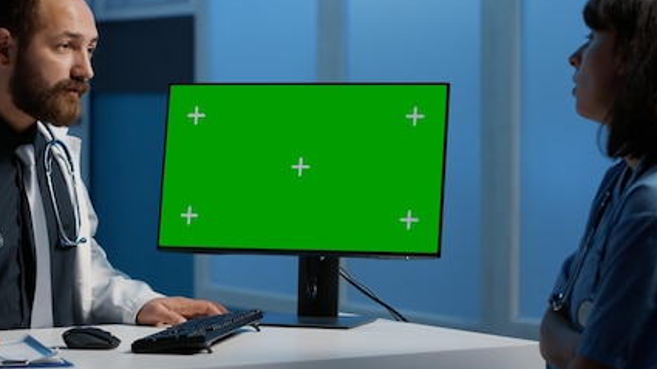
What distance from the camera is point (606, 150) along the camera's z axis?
1810 mm

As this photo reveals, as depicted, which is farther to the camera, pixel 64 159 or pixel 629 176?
pixel 64 159

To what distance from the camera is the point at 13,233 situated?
2.48 m

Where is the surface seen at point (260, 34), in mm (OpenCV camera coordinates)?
(-209, -461, 4174)

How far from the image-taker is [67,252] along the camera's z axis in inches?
100

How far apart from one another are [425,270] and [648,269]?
78.5 inches

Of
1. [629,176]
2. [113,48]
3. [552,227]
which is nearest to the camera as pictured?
[629,176]

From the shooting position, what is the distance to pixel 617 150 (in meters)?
1.79

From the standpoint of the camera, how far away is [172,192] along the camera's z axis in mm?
2511

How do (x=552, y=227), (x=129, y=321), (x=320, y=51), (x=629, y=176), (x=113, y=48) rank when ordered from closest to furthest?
(x=629, y=176) < (x=129, y=321) < (x=552, y=227) < (x=320, y=51) < (x=113, y=48)

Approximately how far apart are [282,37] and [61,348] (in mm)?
2159

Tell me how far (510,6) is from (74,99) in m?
1.23

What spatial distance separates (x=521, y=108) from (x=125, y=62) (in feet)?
5.84

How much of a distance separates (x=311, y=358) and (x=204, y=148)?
661 mm

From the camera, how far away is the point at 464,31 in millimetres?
3491

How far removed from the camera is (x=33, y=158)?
8.33 ft

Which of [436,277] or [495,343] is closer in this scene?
[495,343]

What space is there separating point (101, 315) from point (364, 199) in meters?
0.55

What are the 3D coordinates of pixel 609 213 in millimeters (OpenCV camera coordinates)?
(371, 39, 1796)

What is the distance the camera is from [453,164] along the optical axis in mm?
3538

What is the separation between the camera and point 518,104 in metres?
3.33

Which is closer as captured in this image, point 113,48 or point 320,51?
point 320,51

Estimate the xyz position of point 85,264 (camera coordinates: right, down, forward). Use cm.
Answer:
(-46, 15, 255)
